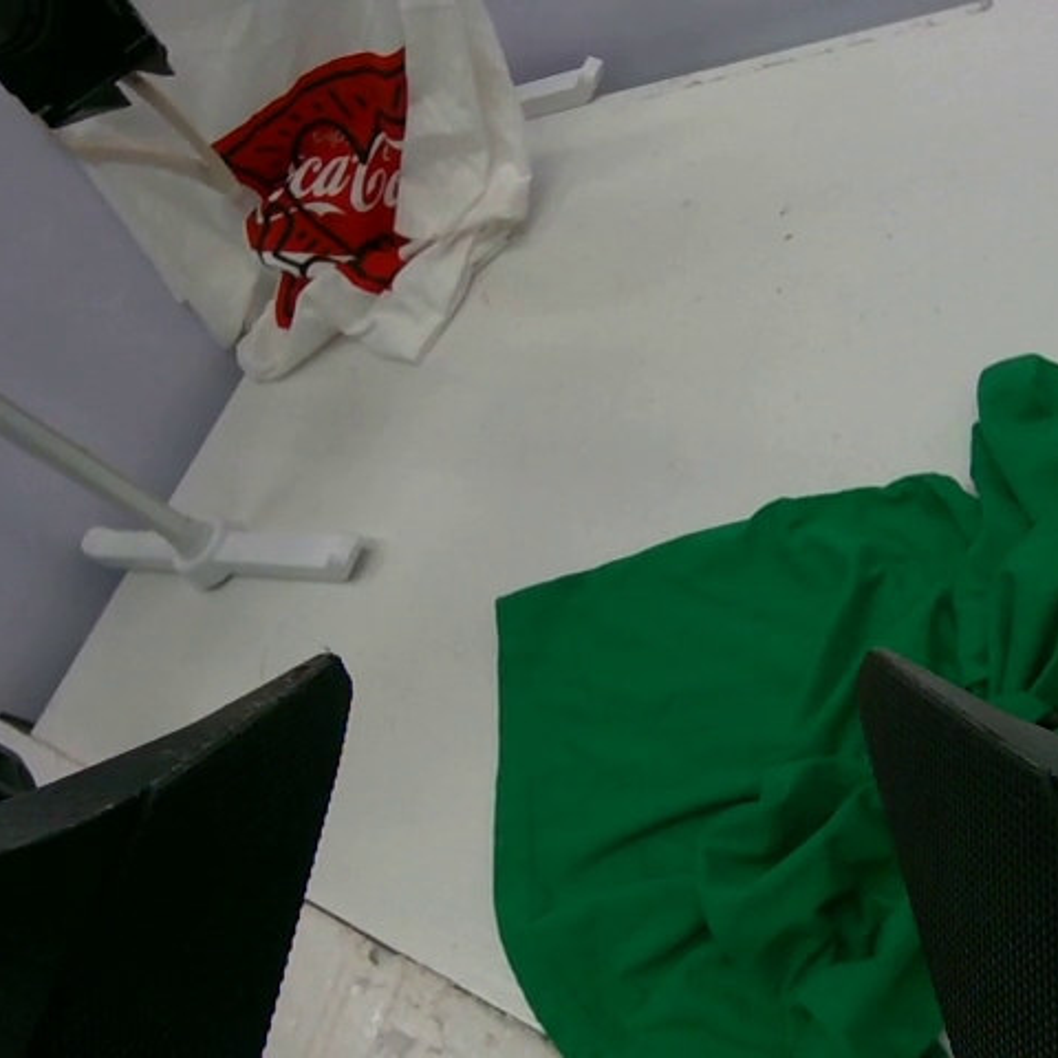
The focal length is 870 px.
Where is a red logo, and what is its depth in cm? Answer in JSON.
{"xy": [318, 153], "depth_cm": 77.9}
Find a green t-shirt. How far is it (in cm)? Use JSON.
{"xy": [706, 904], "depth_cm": 34.3}
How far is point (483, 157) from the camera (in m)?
0.72
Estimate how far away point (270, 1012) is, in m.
0.11
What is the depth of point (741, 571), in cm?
46.6
